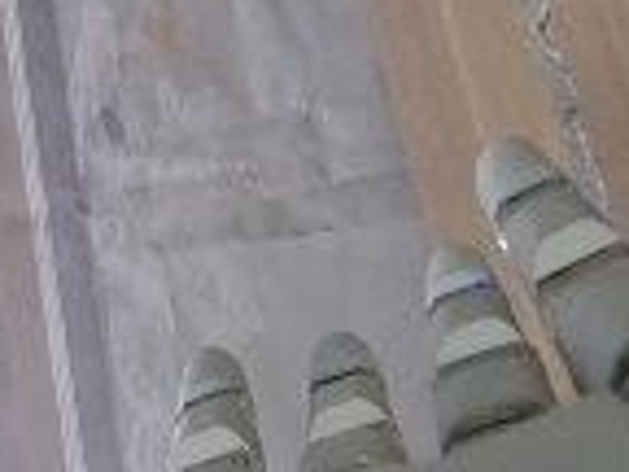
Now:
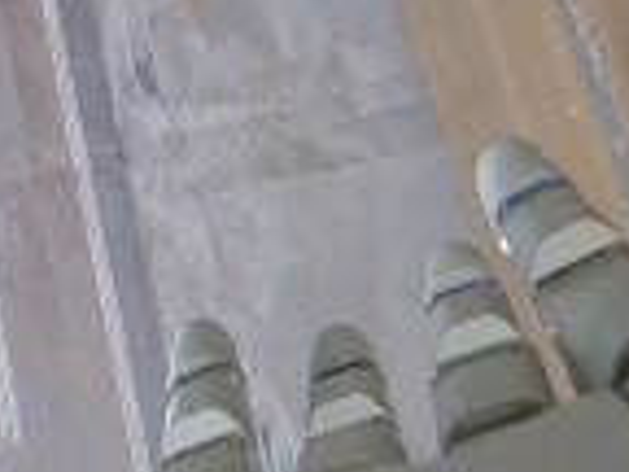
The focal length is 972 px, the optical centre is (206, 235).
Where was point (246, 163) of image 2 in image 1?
[213, 222]
